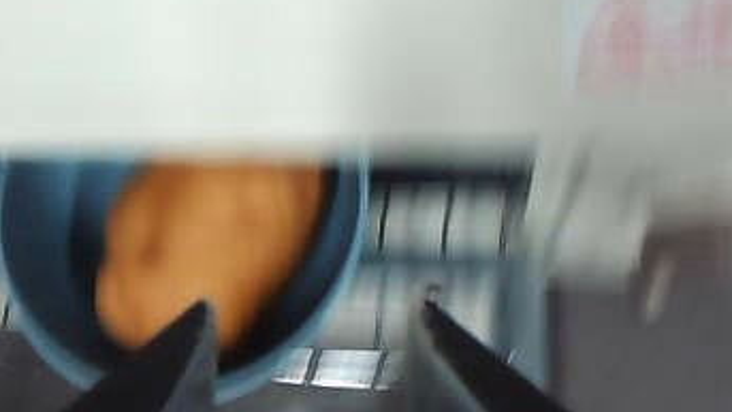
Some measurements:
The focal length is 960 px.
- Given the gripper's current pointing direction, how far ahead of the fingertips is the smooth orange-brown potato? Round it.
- 5 in.
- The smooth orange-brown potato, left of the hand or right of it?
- Left.
